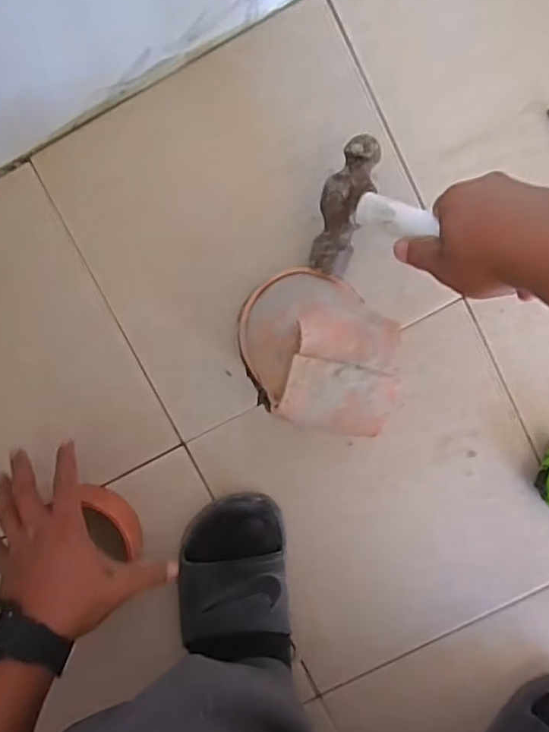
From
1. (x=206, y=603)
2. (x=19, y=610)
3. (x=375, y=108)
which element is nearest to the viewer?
(x=19, y=610)

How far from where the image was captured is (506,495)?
1.944ft

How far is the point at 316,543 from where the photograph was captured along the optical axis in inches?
22.78

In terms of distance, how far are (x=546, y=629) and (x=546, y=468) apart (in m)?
0.17

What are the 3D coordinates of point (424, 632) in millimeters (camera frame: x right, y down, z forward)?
(157, 279, 604)

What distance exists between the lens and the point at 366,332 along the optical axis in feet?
1.53

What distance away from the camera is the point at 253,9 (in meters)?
0.55

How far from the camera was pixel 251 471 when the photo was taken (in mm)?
576

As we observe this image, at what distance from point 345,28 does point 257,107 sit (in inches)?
3.91

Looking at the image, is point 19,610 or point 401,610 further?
point 401,610

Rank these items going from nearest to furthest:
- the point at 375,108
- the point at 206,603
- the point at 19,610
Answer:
the point at 19,610
the point at 206,603
the point at 375,108

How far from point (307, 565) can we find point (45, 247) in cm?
39.3

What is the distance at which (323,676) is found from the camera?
58.4 centimetres

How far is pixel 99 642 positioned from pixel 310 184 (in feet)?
1.54

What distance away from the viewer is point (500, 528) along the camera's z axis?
1.951ft

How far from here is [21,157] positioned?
561 millimetres

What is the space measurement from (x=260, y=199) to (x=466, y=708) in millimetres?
560

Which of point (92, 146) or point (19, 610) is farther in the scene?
point (92, 146)

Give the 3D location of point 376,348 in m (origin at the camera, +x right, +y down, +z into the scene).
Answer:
(0.077, -0.010, 0.471)

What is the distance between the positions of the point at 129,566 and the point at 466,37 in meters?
0.54

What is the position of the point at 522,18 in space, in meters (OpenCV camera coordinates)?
(0.212, -0.295, 0.587)

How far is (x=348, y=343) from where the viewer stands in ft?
1.52

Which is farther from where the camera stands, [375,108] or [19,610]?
[375,108]
